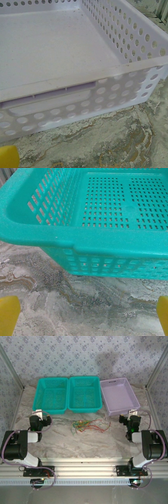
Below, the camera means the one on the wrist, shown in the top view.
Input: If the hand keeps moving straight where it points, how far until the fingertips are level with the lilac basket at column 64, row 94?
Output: ~0.036 m
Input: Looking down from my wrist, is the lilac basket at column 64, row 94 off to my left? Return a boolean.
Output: true
